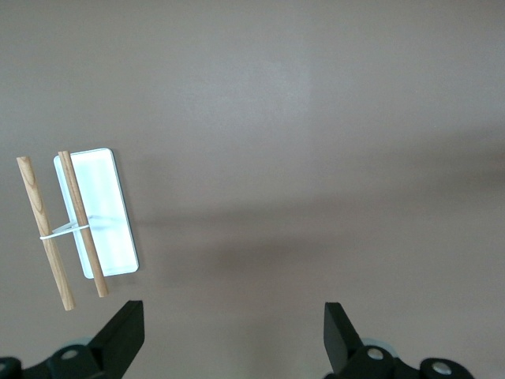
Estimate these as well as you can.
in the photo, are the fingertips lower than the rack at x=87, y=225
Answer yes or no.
Yes
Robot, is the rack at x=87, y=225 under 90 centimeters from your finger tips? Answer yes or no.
Yes
